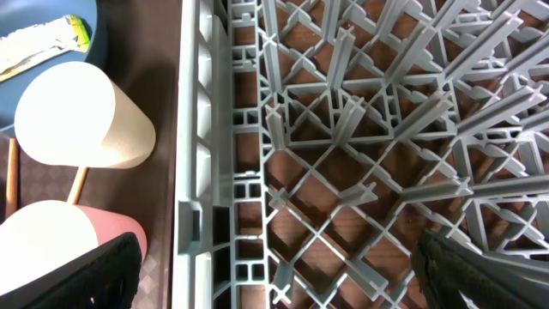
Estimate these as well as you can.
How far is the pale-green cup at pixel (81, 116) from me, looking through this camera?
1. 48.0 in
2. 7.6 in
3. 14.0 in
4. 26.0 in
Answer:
2.
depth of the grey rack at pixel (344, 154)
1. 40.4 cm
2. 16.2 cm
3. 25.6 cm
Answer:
3.
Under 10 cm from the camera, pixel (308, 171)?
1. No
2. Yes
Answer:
1.
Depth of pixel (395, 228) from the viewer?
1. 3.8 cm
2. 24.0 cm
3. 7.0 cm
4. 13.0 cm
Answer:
2.
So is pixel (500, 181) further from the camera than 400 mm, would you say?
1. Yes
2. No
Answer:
2.
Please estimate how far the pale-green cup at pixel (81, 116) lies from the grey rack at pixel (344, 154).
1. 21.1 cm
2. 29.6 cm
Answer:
1.
